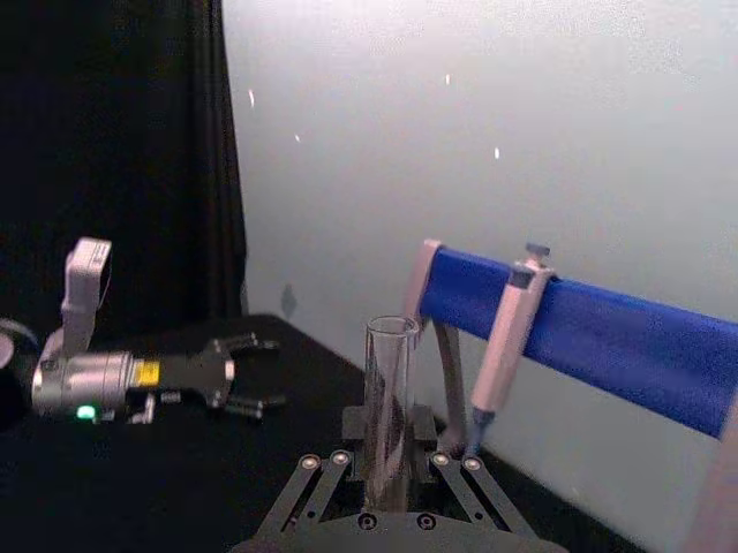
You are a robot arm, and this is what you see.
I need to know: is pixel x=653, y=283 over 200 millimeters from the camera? Yep
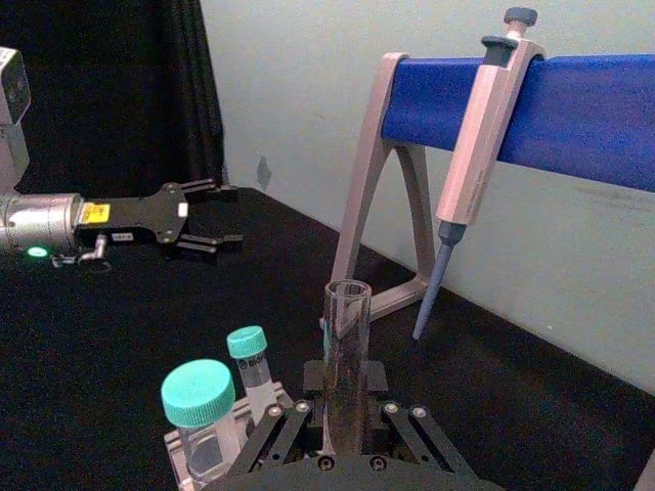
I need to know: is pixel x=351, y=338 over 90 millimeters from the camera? Yep
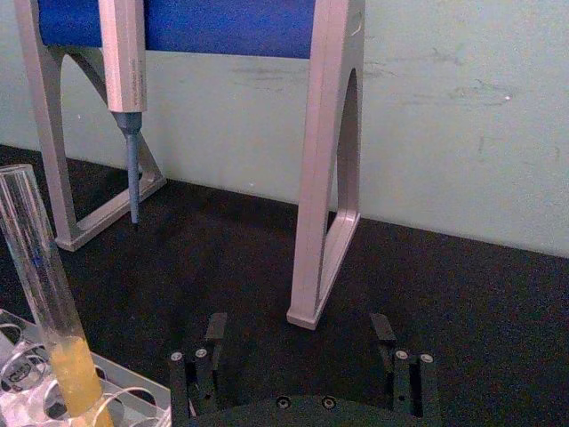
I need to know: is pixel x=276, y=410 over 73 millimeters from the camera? Yep
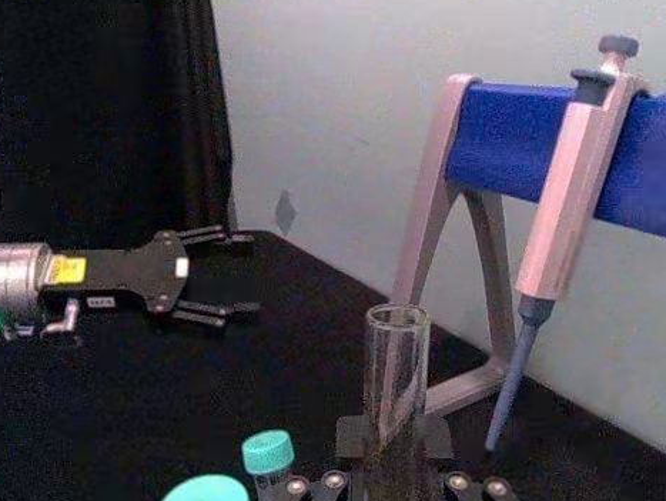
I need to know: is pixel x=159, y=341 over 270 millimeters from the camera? Yep
